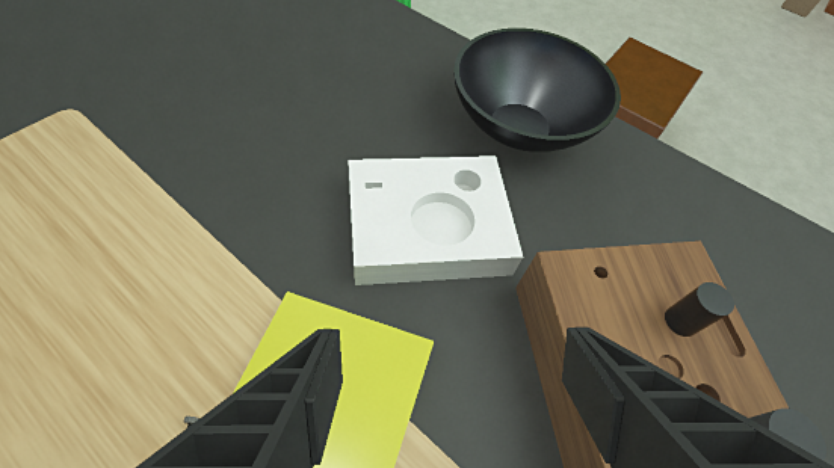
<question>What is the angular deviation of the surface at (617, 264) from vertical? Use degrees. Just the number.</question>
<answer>90</answer>
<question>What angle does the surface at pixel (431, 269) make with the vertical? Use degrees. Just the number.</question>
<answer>1</answer>
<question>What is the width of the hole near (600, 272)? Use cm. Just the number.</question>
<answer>0.9</answer>
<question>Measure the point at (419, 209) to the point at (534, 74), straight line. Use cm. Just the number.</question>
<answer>20.1</answer>
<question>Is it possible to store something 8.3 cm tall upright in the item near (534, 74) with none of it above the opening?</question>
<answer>No.</answer>
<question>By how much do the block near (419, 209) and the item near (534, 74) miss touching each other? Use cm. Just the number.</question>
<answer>1.4</answer>
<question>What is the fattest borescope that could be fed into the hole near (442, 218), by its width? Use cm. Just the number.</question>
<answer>4.8</answer>
